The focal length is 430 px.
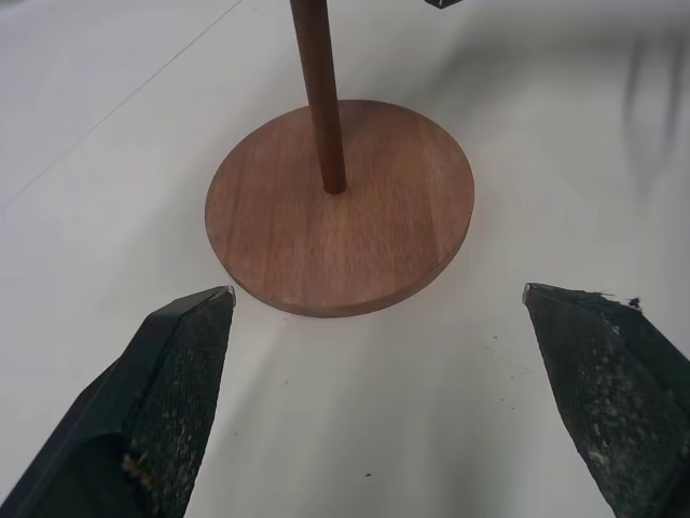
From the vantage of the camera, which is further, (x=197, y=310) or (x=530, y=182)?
(x=530, y=182)

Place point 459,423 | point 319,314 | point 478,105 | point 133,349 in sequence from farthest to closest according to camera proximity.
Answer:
point 478,105
point 319,314
point 459,423
point 133,349

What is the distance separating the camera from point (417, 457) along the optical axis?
15.3 cm

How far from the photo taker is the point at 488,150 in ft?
0.769

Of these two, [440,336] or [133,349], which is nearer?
[133,349]

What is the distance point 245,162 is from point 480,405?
0.171m

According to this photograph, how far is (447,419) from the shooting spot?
6.28 inches

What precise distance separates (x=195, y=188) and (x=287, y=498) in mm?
167

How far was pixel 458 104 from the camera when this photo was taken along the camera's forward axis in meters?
0.257

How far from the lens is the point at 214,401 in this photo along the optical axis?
0.089m

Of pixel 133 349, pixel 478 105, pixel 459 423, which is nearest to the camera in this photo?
pixel 133 349

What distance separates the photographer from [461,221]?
20.1 cm

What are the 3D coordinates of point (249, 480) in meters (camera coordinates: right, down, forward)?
(-0.035, 0.081, 0.154)

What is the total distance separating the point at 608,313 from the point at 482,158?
0.174 m

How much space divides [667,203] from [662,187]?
0.010m

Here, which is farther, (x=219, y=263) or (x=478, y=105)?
(x=478, y=105)

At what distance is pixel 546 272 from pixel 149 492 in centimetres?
17.9

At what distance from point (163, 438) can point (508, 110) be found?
0.822 ft

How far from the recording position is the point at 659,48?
0.261 metres

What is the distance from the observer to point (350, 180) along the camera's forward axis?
8.75 inches

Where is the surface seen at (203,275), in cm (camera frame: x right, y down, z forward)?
(-6.9, 0.7, 20.6)

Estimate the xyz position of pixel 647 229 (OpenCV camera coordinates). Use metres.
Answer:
(0.142, -0.015, 0.197)

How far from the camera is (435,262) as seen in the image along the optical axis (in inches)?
7.49
